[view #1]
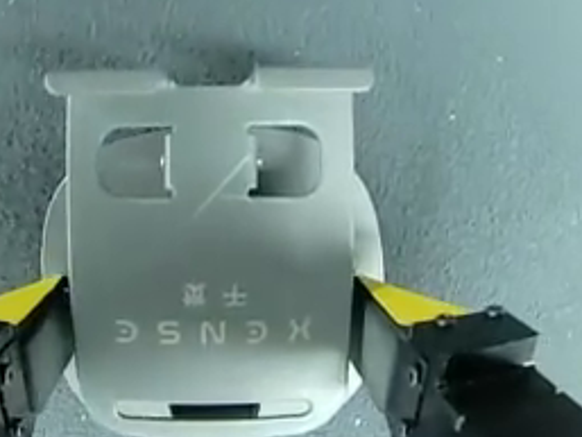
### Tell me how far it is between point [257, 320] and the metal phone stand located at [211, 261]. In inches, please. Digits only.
0.6

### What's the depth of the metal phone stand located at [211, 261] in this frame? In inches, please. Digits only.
3.7

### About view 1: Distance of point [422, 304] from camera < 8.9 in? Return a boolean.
true

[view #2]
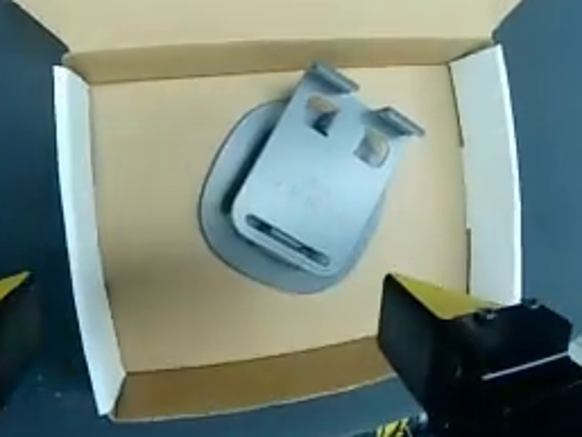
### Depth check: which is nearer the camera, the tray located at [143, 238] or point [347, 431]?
tray located at [143, 238]

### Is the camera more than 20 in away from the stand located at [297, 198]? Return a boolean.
false

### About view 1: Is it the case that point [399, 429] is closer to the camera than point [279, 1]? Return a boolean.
true

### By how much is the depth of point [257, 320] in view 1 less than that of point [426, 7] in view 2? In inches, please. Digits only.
3.7

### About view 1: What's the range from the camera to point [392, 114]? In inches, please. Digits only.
4.7

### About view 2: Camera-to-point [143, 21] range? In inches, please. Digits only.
6.3

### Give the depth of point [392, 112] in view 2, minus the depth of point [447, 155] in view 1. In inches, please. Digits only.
3.5

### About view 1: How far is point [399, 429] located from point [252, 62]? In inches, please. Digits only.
3.5

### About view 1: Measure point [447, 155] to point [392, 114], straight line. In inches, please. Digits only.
0.8

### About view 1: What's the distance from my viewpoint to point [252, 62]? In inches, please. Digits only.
4.4

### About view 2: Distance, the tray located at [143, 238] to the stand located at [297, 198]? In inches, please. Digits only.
2.8

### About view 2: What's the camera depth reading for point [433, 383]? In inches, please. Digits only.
3.3

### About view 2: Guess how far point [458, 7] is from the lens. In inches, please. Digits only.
7.7

